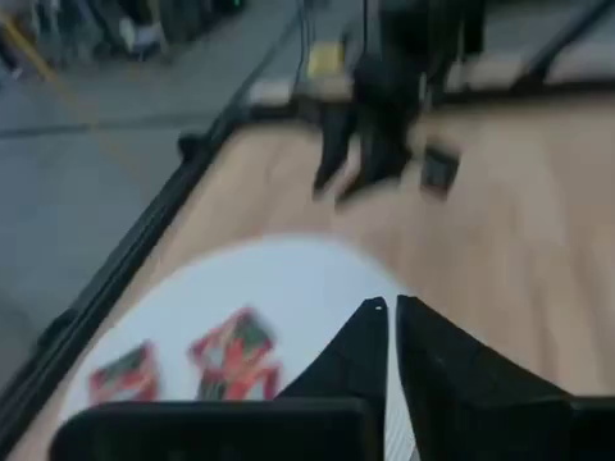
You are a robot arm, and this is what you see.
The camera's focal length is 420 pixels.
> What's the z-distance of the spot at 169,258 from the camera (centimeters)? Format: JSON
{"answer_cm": 59.5}
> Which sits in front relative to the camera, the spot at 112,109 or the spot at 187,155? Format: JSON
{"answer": "spot at 187,155"}
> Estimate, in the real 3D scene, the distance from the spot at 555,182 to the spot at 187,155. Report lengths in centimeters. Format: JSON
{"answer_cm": 61.8}
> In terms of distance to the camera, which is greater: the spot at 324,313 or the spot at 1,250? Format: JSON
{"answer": "spot at 1,250"}
